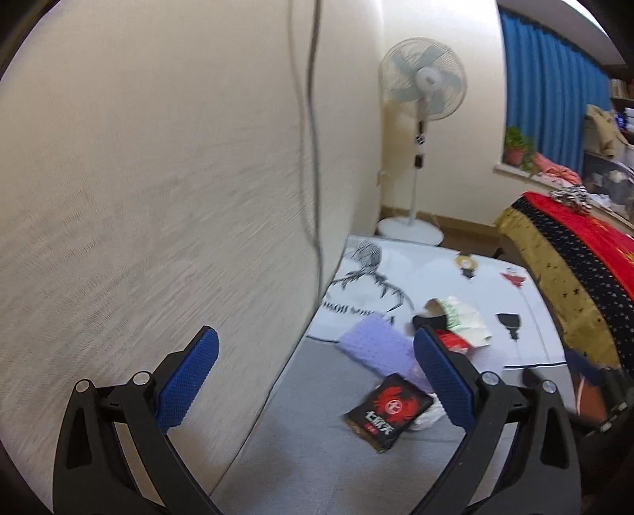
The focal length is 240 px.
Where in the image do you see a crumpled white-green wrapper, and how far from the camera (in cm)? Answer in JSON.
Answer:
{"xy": [464, 321], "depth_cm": 32.2}

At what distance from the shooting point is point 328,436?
21.2 centimetres

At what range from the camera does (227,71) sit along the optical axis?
0.11 m

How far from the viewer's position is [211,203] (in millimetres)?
137

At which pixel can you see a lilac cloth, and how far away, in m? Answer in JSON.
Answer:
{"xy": [377, 349], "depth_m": 0.306}

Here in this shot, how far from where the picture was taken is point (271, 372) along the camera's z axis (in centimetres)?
26.2

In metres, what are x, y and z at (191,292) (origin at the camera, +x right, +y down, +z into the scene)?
(-0.076, 0.021, 0.131)

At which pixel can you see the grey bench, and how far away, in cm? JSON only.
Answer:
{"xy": [317, 456], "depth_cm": 19.2}

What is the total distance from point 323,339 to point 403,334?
0.12m

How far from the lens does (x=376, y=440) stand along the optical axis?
0.20 metres

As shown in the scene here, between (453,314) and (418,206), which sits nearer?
(453,314)

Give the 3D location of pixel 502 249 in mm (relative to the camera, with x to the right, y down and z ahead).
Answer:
(929, -46, 970)

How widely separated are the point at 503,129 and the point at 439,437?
1.63 m

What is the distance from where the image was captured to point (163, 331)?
0.11m

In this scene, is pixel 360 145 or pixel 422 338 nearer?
pixel 422 338

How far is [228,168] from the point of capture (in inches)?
5.70

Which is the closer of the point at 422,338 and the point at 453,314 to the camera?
the point at 422,338

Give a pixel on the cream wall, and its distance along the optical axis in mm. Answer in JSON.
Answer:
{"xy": [159, 178], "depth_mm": 95}

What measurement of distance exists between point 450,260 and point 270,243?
1.448 ft

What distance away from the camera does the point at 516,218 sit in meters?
0.83

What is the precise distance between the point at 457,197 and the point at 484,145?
0.39 m

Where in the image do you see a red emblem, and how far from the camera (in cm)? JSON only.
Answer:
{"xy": [388, 412], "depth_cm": 22.0}
